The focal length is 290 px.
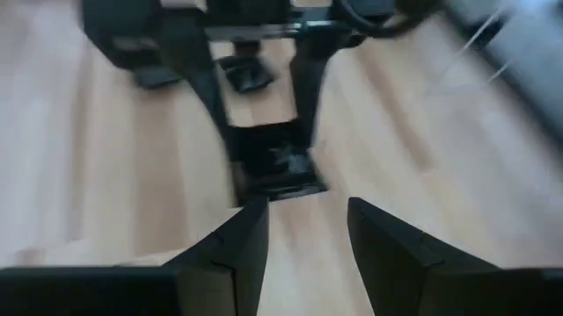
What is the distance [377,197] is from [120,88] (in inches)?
13.00

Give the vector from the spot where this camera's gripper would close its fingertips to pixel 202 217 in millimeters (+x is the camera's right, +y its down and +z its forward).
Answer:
(-88, 39, 172)

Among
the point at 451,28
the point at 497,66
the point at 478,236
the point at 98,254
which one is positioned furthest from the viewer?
the point at 451,28

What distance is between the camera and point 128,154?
1.007 feet

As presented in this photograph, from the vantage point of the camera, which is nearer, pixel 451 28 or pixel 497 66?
pixel 497 66

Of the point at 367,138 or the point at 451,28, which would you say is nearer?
the point at 367,138

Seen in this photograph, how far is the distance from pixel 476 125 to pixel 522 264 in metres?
0.18

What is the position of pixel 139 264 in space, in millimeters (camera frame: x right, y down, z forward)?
(-128, 95, 254)

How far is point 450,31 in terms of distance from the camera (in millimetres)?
480

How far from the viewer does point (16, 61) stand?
35.1cm

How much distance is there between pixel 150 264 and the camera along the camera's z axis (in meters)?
0.26

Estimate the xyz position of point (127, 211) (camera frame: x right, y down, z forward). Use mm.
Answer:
(-150, 51, 277)

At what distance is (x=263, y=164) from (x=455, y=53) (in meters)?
0.42

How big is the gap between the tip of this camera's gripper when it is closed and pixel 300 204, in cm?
19.2

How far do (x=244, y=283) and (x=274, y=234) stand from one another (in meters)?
0.22

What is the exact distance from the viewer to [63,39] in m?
0.38

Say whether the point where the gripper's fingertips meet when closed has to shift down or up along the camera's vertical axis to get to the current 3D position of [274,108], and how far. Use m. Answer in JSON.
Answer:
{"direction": "up", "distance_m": 0.082}

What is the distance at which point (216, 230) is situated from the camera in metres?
0.08

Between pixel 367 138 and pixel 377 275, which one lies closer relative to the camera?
pixel 377 275

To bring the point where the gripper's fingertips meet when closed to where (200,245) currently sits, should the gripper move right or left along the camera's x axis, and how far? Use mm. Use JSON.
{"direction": "left", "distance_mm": 30}

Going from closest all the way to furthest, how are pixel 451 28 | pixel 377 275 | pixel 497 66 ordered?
pixel 377 275 → pixel 497 66 → pixel 451 28

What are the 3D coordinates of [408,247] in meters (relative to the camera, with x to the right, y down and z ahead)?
(0.030, 0.021, 0.067)

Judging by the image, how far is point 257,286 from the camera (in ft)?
0.28

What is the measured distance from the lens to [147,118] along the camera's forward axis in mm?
332

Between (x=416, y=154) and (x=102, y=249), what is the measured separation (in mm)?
348

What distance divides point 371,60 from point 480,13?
229 millimetres

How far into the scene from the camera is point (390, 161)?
13.25 inches
